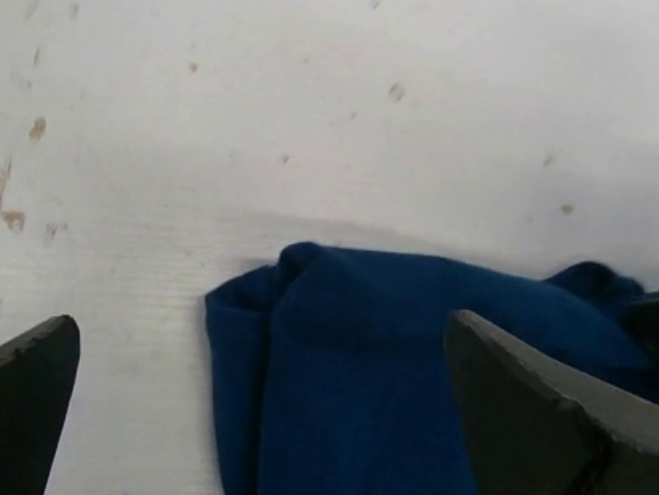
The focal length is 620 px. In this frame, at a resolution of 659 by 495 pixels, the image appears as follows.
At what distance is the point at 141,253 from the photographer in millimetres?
253

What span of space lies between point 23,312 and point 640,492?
22.5cm

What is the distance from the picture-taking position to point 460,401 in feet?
0.47

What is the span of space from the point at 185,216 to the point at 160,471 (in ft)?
0.34

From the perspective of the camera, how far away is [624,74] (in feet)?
1.15

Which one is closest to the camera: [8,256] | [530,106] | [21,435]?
[21,435]

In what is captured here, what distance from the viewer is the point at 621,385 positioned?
0.29 m

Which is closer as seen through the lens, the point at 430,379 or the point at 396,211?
the point at 430,379

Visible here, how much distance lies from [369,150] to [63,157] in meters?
0.14

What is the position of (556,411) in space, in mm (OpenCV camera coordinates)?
(33, 24, 94)

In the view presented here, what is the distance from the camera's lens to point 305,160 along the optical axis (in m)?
0.28

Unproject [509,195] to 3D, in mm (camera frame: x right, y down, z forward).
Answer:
(90, -26, 316)

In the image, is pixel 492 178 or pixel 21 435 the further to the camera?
pixel 492 178

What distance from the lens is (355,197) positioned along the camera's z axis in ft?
0.94

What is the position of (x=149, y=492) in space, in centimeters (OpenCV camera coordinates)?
(-7.1, 9.6, 24.3)

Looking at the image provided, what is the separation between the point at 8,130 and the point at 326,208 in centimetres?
13.7

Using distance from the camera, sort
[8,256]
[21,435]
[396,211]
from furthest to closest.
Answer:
[396,211], [8,256], [21,435]

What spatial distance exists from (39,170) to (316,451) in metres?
0.16

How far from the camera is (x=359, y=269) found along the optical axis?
10.22 inches

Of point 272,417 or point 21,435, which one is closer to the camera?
point 21,435

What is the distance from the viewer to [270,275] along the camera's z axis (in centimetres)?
26.4

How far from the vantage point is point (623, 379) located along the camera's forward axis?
0.944ft

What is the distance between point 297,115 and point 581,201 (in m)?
0.16
